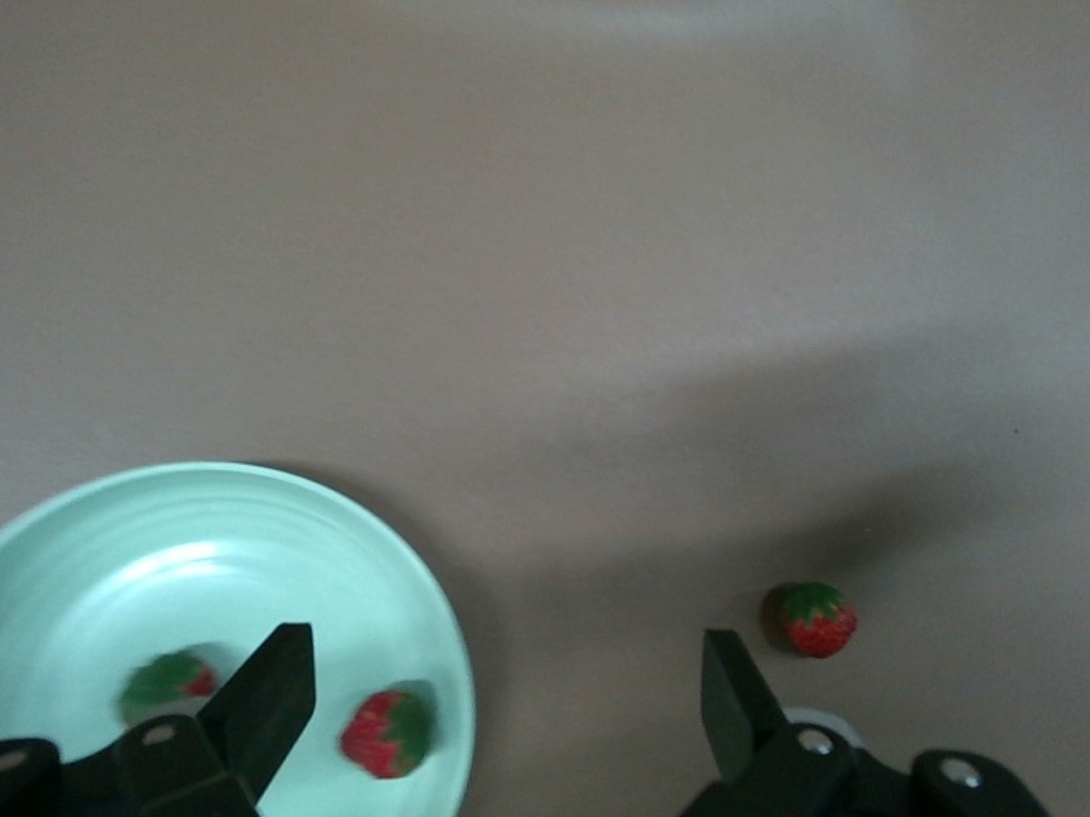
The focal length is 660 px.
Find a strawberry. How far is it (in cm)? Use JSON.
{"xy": [820, 622], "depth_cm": 28.6}
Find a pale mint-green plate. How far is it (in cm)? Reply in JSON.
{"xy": [145, 562], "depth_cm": 25.6}
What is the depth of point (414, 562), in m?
0.25
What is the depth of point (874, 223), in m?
0.34
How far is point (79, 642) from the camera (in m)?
0.25
